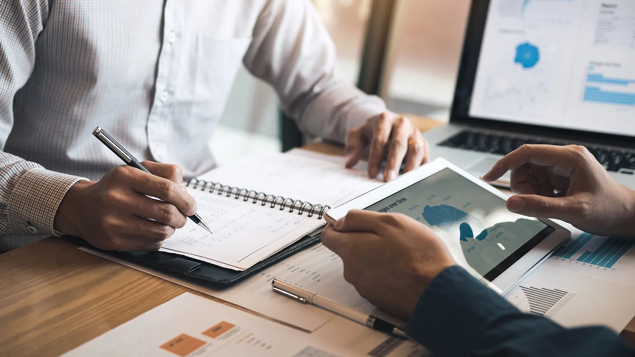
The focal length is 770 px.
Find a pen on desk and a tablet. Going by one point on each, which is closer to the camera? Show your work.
Pen on desk: pixel (336, 308), depth ≈ 68.9 cm
Tablet: pixel (465, 221), depth ≈ 77.8 cm
Comparison: 68.9 < 77.8
Closer: pen on desk
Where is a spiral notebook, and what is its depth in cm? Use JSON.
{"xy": [264, 205], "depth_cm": 89.3}
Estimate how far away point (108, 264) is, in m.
0.762
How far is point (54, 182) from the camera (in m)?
0.807
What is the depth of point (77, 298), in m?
0.702
